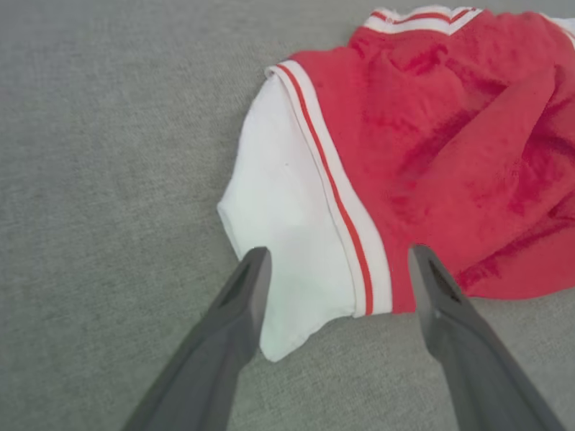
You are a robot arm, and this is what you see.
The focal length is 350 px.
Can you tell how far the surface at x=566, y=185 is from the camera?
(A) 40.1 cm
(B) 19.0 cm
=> B
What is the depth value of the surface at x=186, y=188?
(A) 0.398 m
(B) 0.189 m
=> B
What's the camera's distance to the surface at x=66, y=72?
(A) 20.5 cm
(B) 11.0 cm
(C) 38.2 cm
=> A
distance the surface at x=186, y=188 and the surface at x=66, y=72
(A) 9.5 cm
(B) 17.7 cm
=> A
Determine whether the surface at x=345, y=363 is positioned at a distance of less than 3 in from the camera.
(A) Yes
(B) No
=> B
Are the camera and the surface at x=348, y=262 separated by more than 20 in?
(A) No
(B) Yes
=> A
